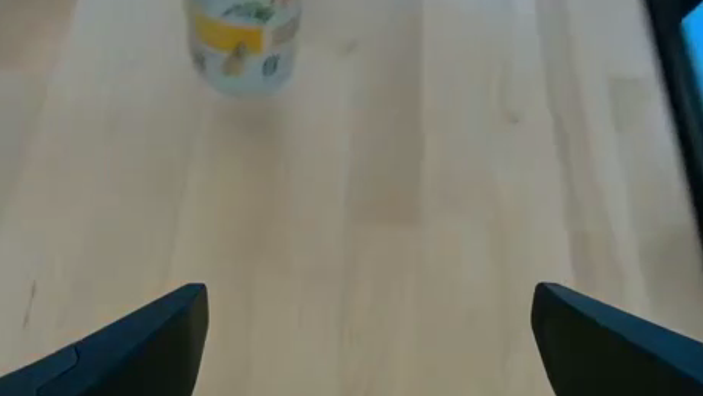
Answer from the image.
farther from camera (the spot at (391, 11) vs the spot at (74, 144)) - The spot at (391, 11)
the spot at (22, 323) vs the spot at (343, 20) nearer camera - The spot at (22, 323)
which nearer the spot at (200, 393) or the spot at (193, 159) - The spot at (200, 393)
the spot at (265, 49) observed depth - 25cm
distance between the spot at (200, 393) and the spot at (22, 323) - 10cm
range the spot at (343, 20) to the spot at (265, 49) - 12cm
